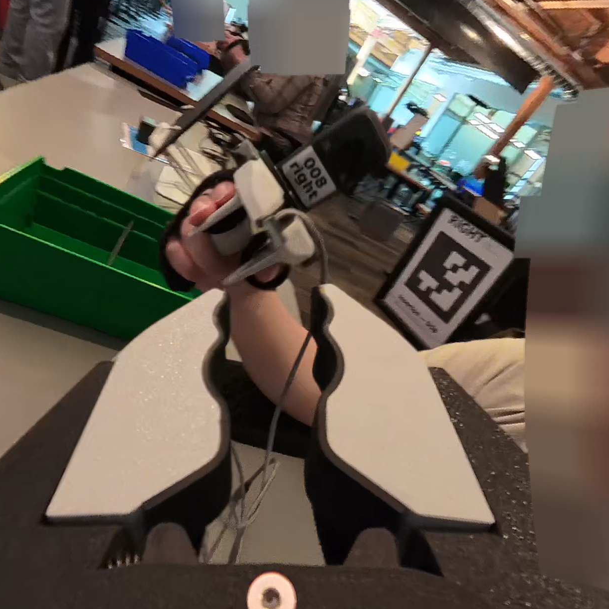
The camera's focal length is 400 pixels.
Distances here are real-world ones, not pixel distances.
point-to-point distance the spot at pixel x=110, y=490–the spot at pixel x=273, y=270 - 0.21 metres
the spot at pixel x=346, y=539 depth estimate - 0.41 metres
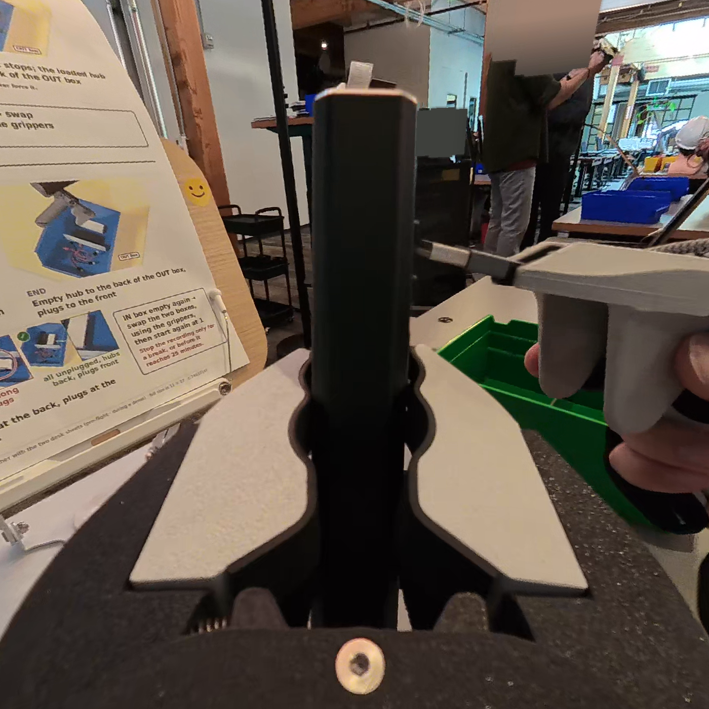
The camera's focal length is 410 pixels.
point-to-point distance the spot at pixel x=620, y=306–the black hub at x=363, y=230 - 0.08 metres
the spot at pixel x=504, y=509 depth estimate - 0.07 metres
